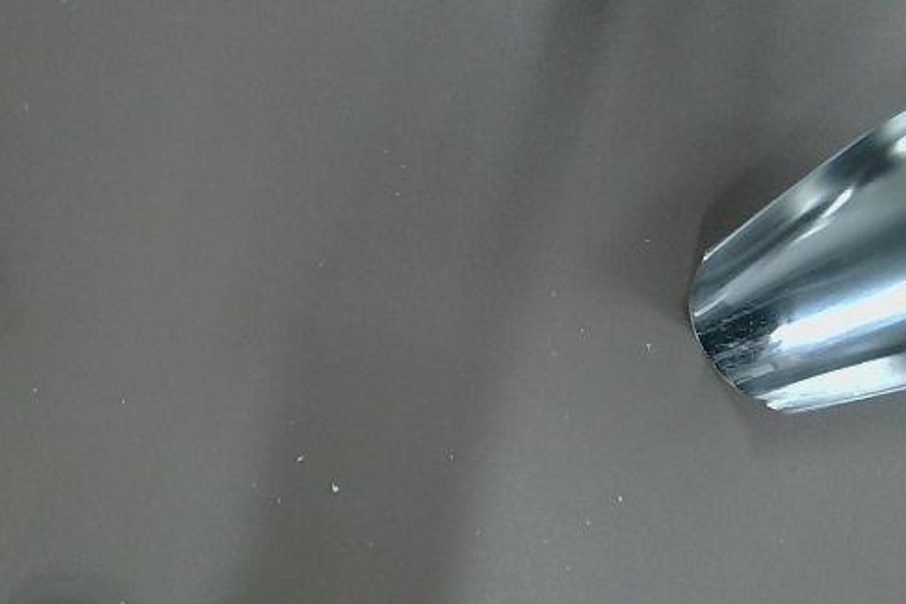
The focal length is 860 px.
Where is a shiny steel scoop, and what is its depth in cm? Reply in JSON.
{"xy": [877, 281], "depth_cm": 32.5}
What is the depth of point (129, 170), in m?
0.376
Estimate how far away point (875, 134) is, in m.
0.322
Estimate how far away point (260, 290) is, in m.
0.369
